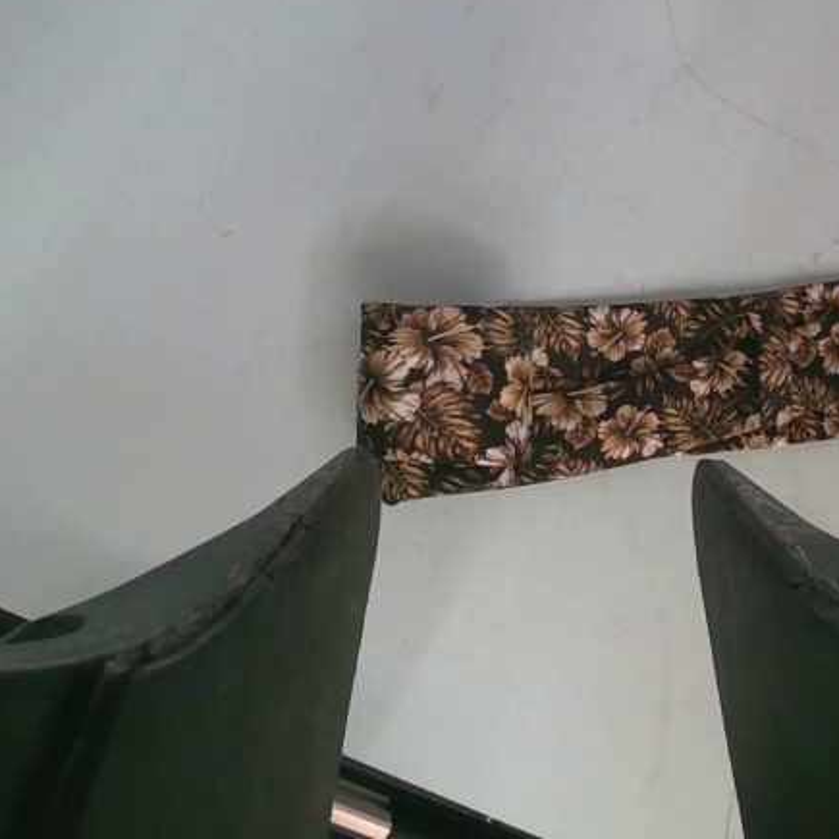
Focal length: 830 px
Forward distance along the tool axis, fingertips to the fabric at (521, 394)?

3.7 inches

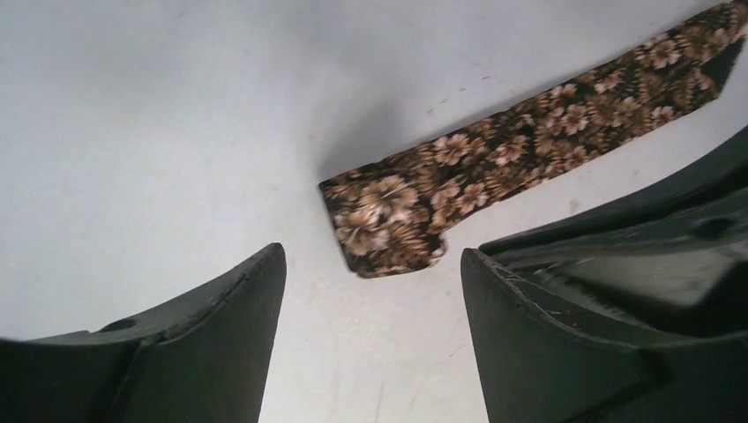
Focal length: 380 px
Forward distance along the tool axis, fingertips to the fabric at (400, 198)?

2.1 inches

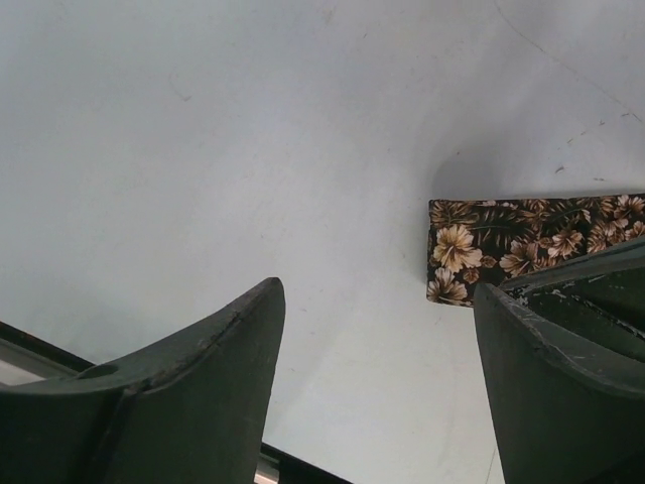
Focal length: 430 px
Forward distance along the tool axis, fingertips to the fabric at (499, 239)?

3.5 inches

